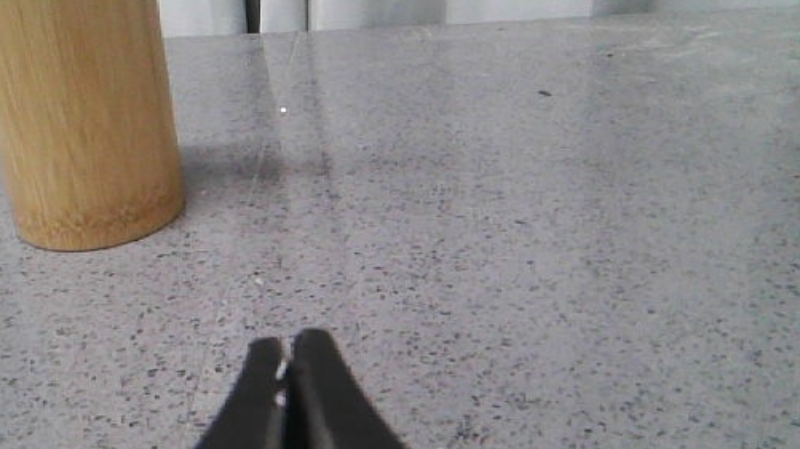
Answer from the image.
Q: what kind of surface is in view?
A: Speckled grey, stone-like surface
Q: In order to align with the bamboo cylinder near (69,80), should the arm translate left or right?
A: Left
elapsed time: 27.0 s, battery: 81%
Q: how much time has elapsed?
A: 27.0 s have elapsed.
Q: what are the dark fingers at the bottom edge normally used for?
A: Gripping and picking up objects
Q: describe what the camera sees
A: A bamboo-colored cylinder stands at the left on a speckled grey surface, with dark gripper fingertips at the bottom and white panels or fabric at the back.
